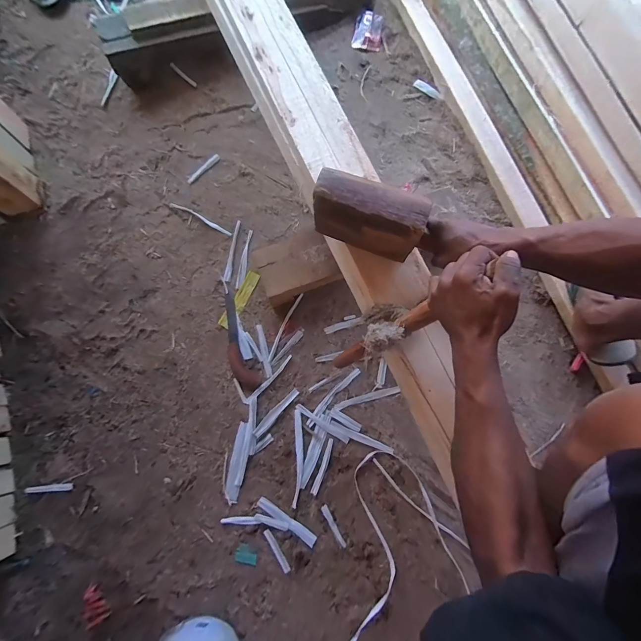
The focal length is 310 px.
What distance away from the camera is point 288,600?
2.206 ft

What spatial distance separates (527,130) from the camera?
85.3 centimetres

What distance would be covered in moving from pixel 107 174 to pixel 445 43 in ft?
3.41

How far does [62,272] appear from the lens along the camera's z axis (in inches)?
32.38

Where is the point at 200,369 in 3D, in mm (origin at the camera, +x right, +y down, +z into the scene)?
(-299, 123, 783)

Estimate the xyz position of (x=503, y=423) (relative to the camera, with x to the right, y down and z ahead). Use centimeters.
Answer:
(18.1, 10.2, 31.0)

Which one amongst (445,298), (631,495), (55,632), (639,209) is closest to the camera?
(631,495)

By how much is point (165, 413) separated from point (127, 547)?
280mm

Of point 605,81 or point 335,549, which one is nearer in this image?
point 335,549

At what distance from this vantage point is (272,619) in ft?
2.17

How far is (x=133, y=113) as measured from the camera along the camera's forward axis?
0.94 meters

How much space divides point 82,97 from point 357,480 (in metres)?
1.33

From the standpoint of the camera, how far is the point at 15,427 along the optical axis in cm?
74.8

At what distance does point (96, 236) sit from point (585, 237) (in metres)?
1.04

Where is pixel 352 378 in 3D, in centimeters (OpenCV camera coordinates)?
(8.3, 14.9, 81.1)

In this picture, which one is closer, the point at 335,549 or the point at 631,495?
the point at 631,495

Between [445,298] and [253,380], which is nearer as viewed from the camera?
[445,298]

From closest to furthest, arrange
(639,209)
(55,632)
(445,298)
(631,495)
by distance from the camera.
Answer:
(631,495), (445,298), (55,632), (639,209)

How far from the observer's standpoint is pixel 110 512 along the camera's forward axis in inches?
28.04

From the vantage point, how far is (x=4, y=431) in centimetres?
73.5

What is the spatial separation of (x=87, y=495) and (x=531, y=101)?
4.887 ft

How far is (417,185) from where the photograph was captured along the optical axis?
89.2 centimetres

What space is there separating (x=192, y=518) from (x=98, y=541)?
0.711 feet
